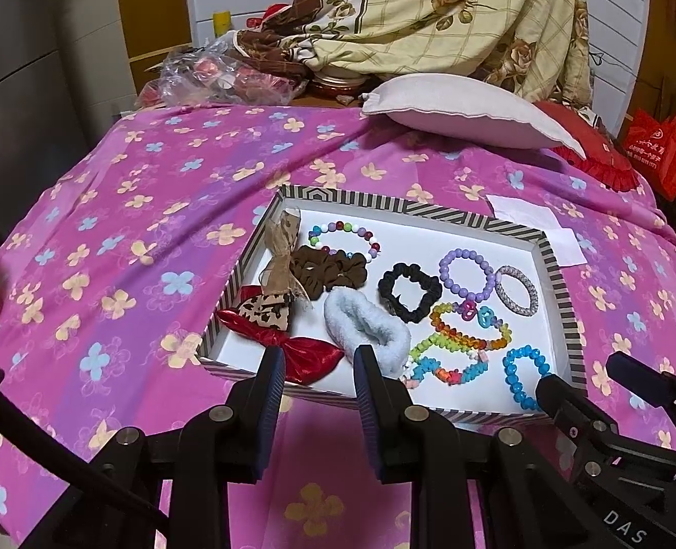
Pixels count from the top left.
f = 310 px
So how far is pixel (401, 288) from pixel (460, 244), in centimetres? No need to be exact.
About 11 centimetres.
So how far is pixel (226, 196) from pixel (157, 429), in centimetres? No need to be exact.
About 28 centimetres.
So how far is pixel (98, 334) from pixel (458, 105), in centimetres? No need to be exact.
About 58 centimetres.
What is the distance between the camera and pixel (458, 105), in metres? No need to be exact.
About 0.42 metres.
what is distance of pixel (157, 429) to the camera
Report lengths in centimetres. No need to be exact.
About 20 centimetres.
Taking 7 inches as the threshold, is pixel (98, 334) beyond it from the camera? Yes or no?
Yes.
